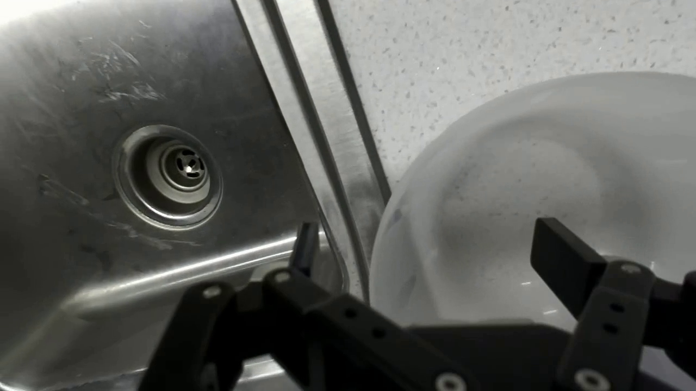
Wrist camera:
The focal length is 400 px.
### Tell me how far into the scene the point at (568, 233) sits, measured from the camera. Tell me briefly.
Looks like 0.142 m.

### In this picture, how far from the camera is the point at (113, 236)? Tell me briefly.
0.447 m from the camera.

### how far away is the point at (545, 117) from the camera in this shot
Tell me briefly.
About 0.227 m from the camera.

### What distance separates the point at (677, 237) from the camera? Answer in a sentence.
I'd estimate 0.234 m.

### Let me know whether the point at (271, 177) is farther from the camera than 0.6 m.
no

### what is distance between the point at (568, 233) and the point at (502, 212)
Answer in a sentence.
I'd say 0.125 m.

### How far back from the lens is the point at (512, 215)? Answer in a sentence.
I'd estimate 0.265 m.

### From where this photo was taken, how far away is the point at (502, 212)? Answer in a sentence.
The camera is 0.265 m from the point at (502, 212).

